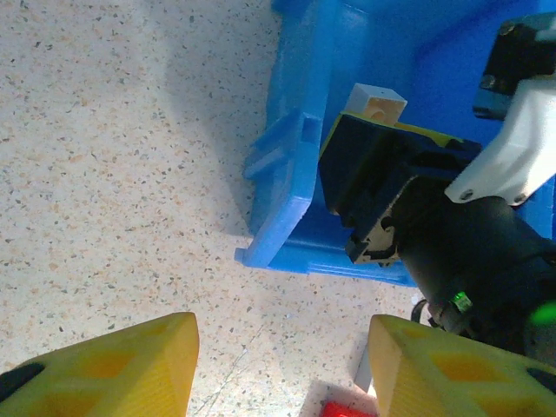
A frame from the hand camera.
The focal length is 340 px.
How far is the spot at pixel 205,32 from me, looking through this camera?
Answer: About 248 mm.
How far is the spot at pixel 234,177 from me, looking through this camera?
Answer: About 249 mm.
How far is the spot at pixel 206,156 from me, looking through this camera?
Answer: About 243 mm.
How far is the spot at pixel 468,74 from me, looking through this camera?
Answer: About 244 mm.
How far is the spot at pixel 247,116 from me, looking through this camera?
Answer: About 255 mm.
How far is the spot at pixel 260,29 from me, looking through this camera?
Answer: About 262 mm.
